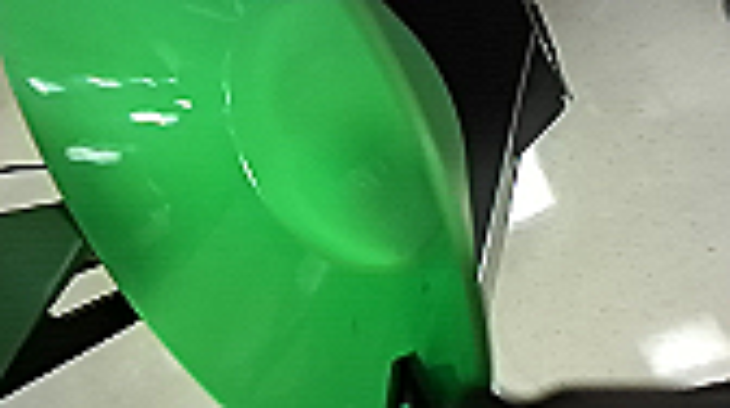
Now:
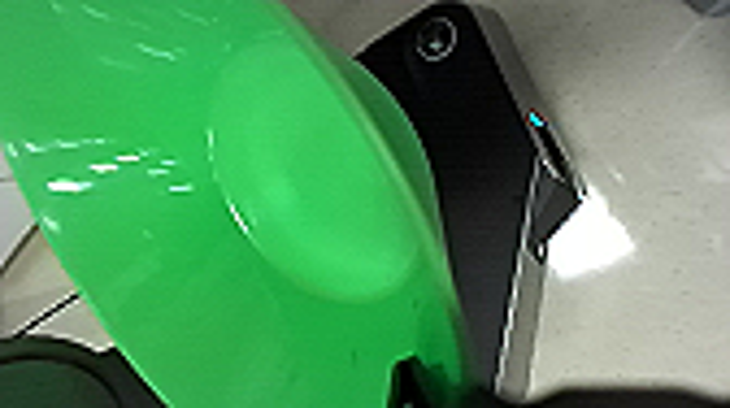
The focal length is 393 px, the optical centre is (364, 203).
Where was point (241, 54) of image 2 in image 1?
out of view
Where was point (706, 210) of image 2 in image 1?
[669, 129]
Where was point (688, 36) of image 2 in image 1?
out of view
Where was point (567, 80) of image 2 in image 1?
out of view
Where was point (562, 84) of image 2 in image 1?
out of view
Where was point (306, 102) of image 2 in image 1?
out of view
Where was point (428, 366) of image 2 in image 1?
on the gripper
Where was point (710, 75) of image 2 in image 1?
out of view
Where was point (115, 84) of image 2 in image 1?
out of view
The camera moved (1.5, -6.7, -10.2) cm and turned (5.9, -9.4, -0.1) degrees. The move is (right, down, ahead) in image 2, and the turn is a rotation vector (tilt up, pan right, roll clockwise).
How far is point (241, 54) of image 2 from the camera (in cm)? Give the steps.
Match in image 1: out of view, so can't triangulate
Estimated depth: about 17.3 cm
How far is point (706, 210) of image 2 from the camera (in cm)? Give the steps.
Match in image 1: (669, 129)
Lens distortion: small
Corrected for the turn = (669, 129) rotated by (-5.9, 9.4, 0.1) degrees = (782, 163)
Disparity in x = 782 - 706 = 76 px
Pixels from centre = 782 - 364 = 418 px
Depth = (focal length * move right - pixels from centre * move ahead) / disparity = (393 * 1.5 - 418 * (-10.2)) / 76 = (589.5 - (-4263.6)) / 76 = 4853.1 / 76 = 63.9 cm
